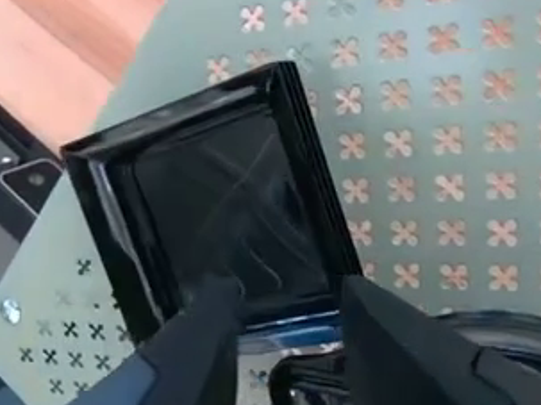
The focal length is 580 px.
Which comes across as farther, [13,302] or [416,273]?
[13,302]

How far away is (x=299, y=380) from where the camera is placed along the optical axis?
0.458 feet

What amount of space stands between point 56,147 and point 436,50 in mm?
292

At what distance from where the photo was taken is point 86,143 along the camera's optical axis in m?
0.150

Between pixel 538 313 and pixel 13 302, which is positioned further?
pixel 13 302

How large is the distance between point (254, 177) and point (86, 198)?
46 mm

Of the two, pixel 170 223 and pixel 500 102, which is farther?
pixel 170 223

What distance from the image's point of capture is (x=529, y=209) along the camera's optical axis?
0.441 ft

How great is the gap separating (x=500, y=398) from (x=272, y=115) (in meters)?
0.085

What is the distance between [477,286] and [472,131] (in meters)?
0.038

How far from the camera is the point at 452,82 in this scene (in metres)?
0.134

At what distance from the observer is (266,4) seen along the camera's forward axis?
14.5 cm

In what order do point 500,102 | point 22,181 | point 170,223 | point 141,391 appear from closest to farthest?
1. point 141,391
2. point 500,102
3. point 170,223
4. point 22,181

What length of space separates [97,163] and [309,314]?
0.068 metres

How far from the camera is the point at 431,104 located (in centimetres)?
13.7

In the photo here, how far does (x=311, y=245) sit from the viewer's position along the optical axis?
0.140m

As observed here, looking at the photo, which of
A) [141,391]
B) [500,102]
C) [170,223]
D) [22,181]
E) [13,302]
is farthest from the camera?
[22,181]

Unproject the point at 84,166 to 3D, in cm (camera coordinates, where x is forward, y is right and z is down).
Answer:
(15.2, -4.9, -0.9)

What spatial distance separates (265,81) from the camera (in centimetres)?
13.1

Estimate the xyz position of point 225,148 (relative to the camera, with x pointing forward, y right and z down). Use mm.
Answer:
(142, -11, -13)

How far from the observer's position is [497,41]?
0.129 m

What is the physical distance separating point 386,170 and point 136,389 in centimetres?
9.5

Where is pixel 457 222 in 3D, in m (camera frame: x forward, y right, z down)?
(0.141, 0.045, 0.005)
